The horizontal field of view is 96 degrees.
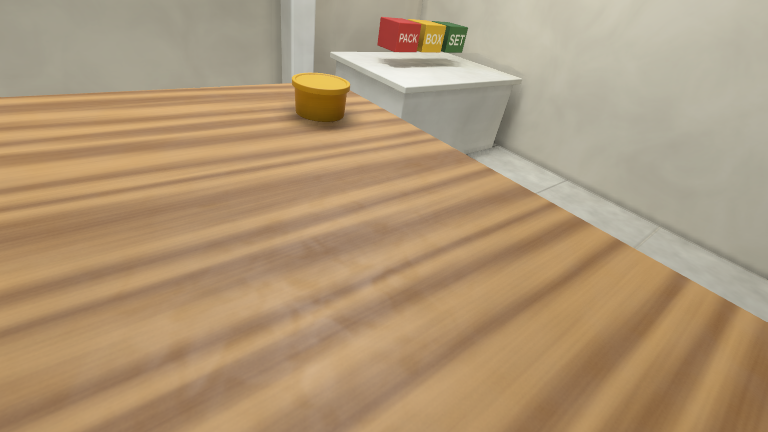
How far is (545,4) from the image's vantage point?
230.2 cm

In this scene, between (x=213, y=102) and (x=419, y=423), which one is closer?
(x=419, y=423)

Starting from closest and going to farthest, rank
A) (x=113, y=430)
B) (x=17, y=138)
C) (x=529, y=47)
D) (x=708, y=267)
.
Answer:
1. (x=113, y=430)
2. (x=17, y=138)
3. (x=708, y=267)
4. (x=529, y=47)

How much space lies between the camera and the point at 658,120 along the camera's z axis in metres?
2.002

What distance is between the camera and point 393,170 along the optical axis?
18.48 inches

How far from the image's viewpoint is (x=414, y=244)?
346 mm

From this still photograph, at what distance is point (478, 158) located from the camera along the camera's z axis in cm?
257.1

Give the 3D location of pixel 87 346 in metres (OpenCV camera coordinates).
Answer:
(-0.183, 0.081, 0.217)

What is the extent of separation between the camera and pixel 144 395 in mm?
199

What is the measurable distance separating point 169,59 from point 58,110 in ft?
6.760

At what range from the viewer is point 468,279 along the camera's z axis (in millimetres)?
316

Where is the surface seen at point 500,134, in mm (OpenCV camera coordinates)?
(934, -653, 2810)

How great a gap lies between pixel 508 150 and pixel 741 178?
4.401 ft

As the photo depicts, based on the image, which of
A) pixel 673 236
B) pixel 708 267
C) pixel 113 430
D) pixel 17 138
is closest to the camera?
pixel 113 430

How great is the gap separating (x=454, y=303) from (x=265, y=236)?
0.179 meters

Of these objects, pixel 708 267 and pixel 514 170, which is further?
pixel 514 170

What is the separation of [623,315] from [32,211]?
20.67 inches

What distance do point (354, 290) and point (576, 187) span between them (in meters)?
2.525

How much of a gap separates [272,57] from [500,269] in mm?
2650

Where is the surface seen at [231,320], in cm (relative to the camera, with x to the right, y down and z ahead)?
(-10.7, 7.3, 24.6)

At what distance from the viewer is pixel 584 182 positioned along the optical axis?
94.71 inches

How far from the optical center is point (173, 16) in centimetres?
204.9
